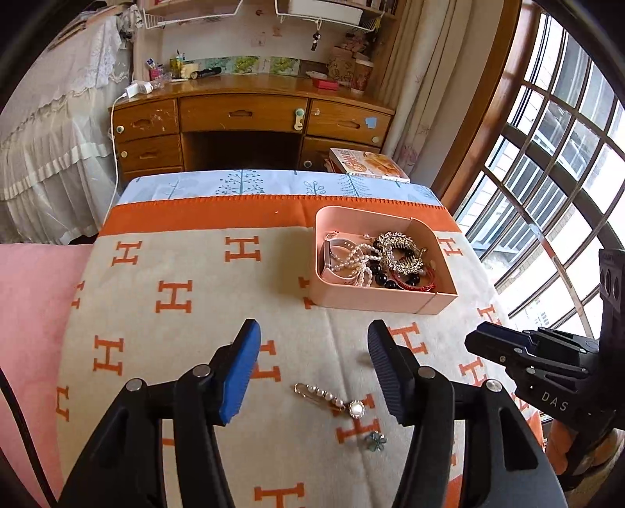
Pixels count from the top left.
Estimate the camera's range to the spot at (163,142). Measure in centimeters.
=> 74.6 cm
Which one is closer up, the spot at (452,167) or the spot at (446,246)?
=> the spot at (446,246)
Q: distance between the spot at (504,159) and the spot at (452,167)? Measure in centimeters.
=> 25.3 cm
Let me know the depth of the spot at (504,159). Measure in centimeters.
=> 63.7 cm
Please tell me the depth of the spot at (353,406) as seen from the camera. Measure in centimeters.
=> 19.8 cm
